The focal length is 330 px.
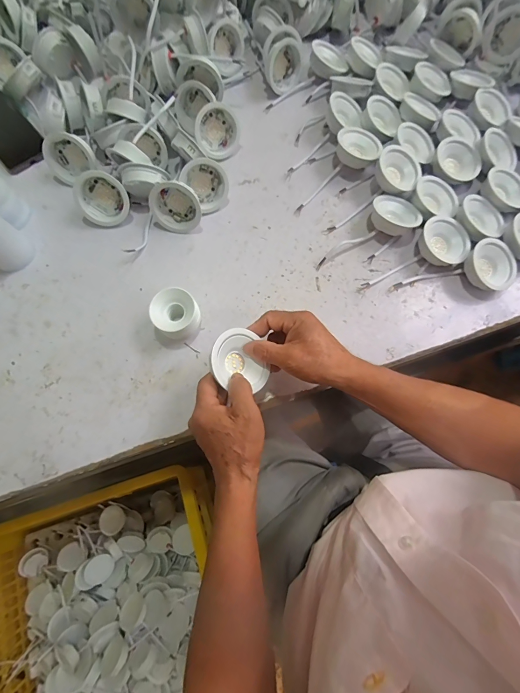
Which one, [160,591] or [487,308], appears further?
[160,591]

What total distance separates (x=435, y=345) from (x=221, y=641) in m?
0.394

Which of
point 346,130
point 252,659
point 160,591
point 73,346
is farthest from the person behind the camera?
point 160,591

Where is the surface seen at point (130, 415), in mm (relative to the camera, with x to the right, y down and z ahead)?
(-161, 86, 418)

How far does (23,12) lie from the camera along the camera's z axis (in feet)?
1.797

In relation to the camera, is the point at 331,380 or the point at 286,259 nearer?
the point at 331,380

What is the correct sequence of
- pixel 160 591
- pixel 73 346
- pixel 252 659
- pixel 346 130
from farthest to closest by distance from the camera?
pixel 160 591 → pixel 346 130 → pixel 73 346 → pixel 252 659

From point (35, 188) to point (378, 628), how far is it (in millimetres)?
667

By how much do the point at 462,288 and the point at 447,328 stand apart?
0.217ft

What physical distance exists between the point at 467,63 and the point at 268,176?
41.3 centimetres

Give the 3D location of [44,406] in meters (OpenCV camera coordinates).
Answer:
(-0.270, 0.075, 0.419)

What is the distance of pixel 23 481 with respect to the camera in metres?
0.397

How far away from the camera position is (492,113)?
0.535 metres

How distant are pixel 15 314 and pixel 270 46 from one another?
57.3 centimetres

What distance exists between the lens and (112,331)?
452 millimetres

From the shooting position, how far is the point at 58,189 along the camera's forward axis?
1.688 ft

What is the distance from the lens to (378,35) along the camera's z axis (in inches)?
23.98

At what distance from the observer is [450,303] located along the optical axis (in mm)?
463

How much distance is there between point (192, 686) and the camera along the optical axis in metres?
0.259

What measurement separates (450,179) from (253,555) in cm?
55.6

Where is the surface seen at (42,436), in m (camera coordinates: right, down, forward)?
(-0.266, 0.110, 0.409)

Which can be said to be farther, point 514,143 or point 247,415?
point 514,143

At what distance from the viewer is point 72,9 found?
1.828ft
